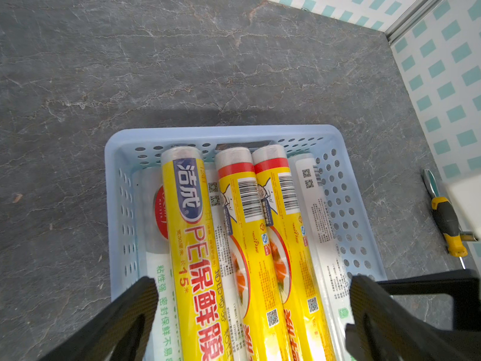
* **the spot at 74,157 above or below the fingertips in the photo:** above
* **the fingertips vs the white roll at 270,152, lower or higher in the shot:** lower
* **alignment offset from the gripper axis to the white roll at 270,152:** right by 2.3 cm, up by 1.1 cm
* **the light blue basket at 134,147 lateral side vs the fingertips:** left
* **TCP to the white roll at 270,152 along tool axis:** 14.2 cm
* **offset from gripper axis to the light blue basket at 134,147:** left by 9.8 cm, up by 3.0 cm
